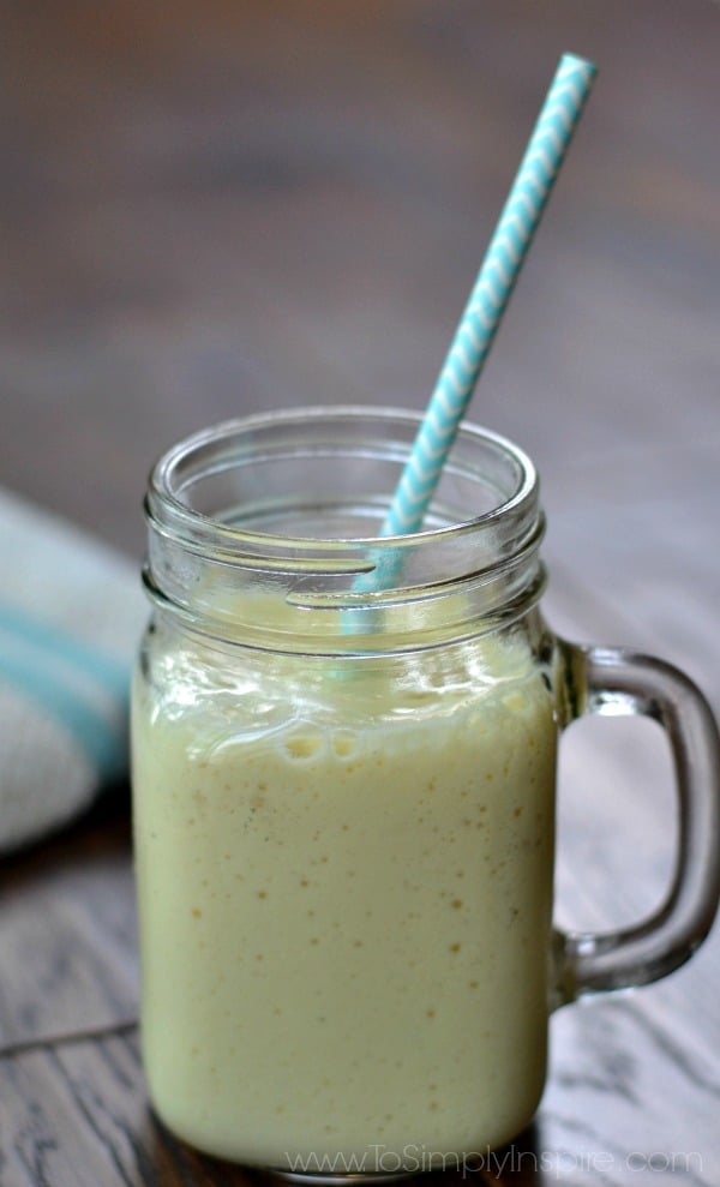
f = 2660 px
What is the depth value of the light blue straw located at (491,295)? 47.6cm.
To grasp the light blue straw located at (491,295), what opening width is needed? The light blue straw located at (491,295): about 0.6cm.
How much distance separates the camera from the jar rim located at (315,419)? Looks like 52.6cm.
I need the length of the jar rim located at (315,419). Approximately 7.1cm.
